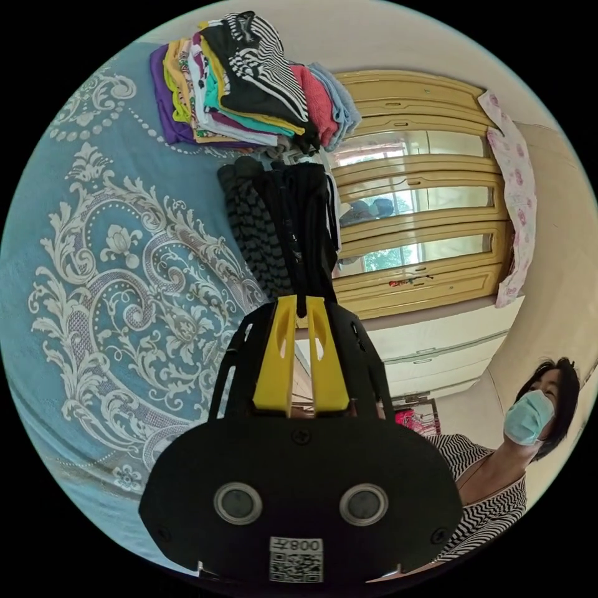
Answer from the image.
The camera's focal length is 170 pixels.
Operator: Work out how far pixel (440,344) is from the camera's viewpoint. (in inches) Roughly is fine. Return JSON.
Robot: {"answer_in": 59}
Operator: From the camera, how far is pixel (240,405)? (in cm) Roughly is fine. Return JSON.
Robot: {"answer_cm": 6}
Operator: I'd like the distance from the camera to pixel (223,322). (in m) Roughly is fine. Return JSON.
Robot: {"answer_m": 0.29}
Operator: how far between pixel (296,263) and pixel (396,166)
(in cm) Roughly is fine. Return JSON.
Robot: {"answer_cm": 99}
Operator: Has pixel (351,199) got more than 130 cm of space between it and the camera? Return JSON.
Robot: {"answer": false}
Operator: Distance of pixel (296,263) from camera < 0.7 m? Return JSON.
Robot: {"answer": true}
